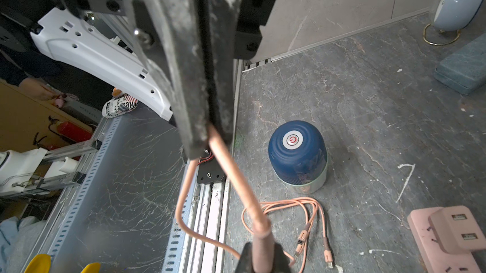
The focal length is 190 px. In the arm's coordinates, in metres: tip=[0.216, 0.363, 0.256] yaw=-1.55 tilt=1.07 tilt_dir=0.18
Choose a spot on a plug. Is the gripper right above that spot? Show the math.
Plug: pixel (263, 237)
Spot straight below the gripper: (267, 251)
Gap right in the picture ≈ 0.008 m (measured parallel to the ground, though from here the point appears left of the landing spot)
Gap up in the picture ≈ 0.001 m
Picture right, in the arm's axes = (cos(yaw), sin(yaw)) = (cos(-1.55), sin(-1.55)) = (0.021, -1.000)
Picture up, in the arm's axes = (-sin(yaw), cos(yaw)) = (1.000, 0.021)
Move = gap right × picture right + gap up × picture up = 0.008 × (0.021, -1.000) + 0.001 × (1.000, 0.021) = (0.001, -0.008) m
Target = tip + move = (0.216, 0.363) + (0.001, -0.008) = (0.217, 0.355) m
Distance to move = √(0.001² + (-0.008)²) = 0.008 m
Lined up (within 0.02 m)? 0.008 < 0.02, so yes
